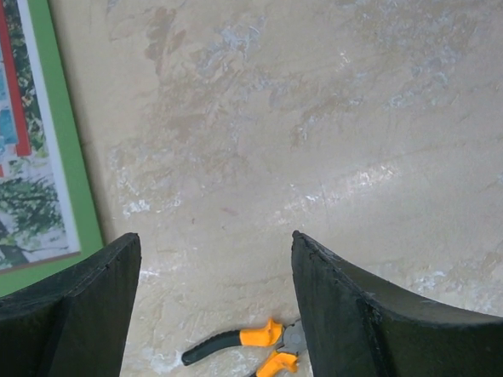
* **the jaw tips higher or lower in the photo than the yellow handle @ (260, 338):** higher
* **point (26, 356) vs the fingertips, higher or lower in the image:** lower
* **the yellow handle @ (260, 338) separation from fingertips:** 19.2 cm
